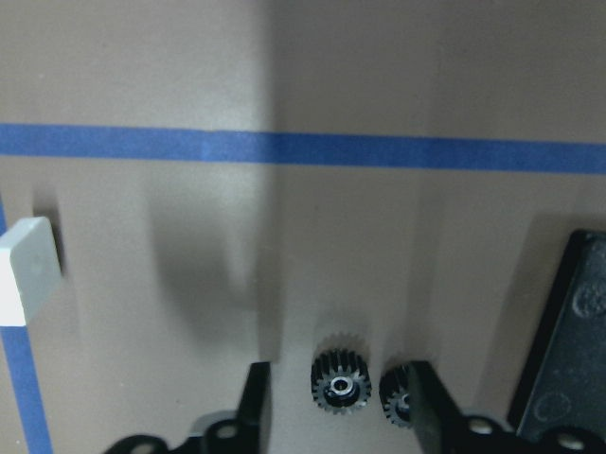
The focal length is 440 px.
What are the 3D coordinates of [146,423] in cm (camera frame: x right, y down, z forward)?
(-6.3, 7.7, 17.3)

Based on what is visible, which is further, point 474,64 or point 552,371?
point 552,371

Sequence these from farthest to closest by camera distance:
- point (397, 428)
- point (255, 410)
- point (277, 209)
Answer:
point (397, 428) > point (277, 209) > point (255, 410)

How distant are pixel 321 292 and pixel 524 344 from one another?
0.079 meters

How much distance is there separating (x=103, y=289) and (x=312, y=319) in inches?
2.92

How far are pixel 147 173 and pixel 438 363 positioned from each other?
125 millimetres

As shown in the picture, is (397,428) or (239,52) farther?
(397,428)

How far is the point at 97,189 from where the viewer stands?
5.56 inches

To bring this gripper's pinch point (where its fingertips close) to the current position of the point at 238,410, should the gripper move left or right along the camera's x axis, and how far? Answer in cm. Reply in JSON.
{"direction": "left", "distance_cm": 3.1}

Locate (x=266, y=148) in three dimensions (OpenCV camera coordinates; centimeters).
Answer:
(-1.2, -2.5, 13.8)

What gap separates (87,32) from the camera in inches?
4.95

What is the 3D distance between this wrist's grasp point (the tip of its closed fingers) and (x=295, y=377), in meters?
0.018

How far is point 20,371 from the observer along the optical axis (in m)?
0.164

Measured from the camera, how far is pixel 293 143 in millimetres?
138

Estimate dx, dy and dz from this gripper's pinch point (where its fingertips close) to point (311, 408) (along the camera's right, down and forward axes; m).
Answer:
(-0.010, 0.013, 0.012)

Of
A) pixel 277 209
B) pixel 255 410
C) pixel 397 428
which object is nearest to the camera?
pixel 255 410

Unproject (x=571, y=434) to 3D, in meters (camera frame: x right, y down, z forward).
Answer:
(0.063, 0.049, 0.103)

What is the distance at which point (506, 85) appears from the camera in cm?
13.3

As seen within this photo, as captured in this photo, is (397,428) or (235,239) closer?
(235,239)

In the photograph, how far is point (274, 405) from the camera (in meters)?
0.171

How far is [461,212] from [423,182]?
0.056 feet

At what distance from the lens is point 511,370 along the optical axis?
0.549 ft

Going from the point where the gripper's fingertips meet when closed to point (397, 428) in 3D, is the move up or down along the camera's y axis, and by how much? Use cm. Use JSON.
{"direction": "down", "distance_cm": 2.3}

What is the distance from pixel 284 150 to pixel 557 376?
12.5cm

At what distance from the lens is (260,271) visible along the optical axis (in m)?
0.152

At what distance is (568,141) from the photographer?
0.139m
